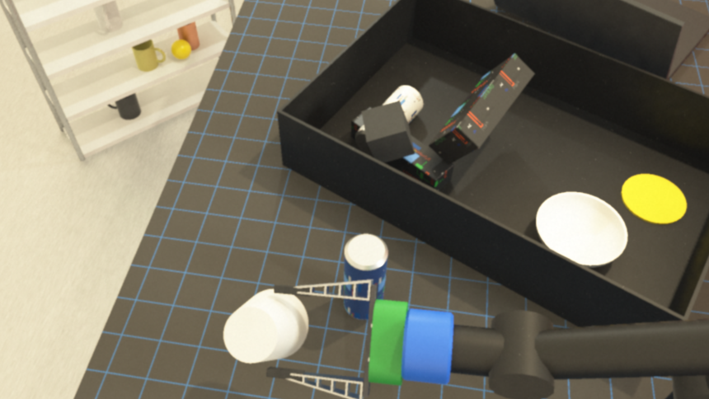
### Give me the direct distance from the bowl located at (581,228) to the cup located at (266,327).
0.543 m.

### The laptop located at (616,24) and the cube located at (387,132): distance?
0.455 m.

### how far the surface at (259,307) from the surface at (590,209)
0.561 m.

